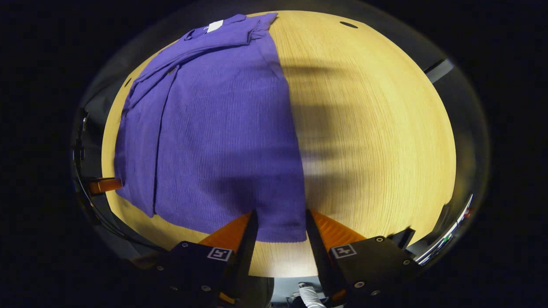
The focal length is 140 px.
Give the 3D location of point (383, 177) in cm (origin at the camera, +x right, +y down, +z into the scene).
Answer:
(12.4, 2.9, 12.0)

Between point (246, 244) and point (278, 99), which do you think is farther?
point (278, 99)

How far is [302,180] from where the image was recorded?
0.127 m

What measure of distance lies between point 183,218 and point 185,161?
83mm

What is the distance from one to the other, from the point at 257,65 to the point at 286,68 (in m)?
0.037

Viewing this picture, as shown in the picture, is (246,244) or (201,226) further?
(201,226)

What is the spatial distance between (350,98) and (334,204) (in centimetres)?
13.5

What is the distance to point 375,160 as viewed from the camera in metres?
0.123

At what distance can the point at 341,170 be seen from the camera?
126 millimetres

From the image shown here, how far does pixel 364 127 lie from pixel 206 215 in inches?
8.13

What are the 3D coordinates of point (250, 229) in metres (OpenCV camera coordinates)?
(-0.020, 0.073, 0.104)

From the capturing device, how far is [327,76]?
0.141 m

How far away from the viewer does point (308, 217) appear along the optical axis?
0.385 feet

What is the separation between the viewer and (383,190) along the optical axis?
0.118 m

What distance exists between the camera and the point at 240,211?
12.7cm

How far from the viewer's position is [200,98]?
0.471ft

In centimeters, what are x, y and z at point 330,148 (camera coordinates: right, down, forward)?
(5.6, -0.6, 13.0)

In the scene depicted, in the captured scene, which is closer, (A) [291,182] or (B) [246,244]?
(B) [246,244]

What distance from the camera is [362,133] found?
0.421 feet

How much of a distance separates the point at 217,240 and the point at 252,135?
0.109 meters

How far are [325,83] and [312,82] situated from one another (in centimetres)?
1.5
